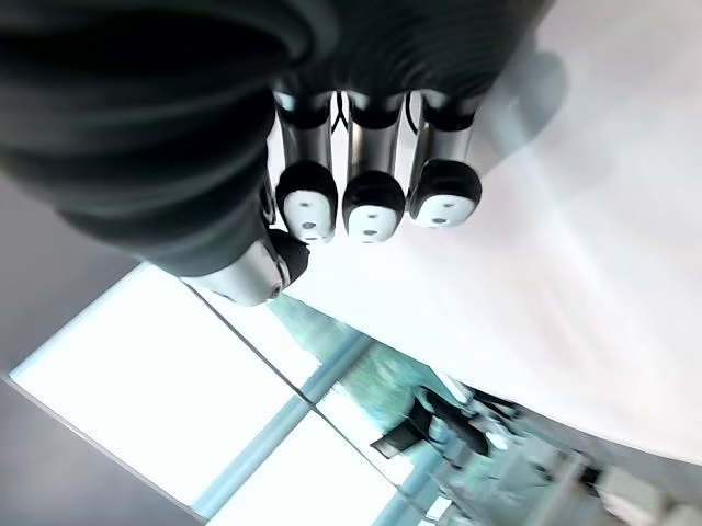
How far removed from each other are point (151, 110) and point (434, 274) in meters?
0.263

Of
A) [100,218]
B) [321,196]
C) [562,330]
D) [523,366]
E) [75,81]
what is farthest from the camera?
[523,366]

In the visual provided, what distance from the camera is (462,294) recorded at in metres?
0.281

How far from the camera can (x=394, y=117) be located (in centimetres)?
10.0

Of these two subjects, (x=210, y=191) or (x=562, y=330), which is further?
(x=562, y=330)

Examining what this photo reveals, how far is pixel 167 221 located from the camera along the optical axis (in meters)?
0.064

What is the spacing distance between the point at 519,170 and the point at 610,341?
0.125 metres

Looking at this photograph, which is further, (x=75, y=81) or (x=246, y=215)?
(x=246, y=215)

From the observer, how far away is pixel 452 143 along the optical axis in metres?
0.099

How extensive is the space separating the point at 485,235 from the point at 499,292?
0.180ft

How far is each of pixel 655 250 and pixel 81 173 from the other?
19.9 cm

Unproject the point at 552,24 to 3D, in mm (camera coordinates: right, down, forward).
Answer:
(72, -86, 112)

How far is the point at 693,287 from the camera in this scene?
0.142 m

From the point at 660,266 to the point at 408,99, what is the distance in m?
0.140

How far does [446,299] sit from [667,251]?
0.570 feet

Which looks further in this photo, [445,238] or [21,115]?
[445,238]

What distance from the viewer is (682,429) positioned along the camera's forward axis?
0.679 feet

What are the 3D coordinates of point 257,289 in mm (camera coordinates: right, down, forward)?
(-26, 4, 101)

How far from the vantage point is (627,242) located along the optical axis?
149 millimetres

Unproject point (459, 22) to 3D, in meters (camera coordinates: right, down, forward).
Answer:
(0.022, -0.047, 0.061)

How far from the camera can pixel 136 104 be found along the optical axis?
0.150 feet

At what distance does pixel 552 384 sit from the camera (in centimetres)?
28.0

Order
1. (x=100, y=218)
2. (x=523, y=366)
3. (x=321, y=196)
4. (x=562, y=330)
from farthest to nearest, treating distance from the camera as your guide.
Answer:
1. (x=523, y=366)
2. (x=562, y=330)
3. (x=321, y=196)
4. (x=100, y=218)
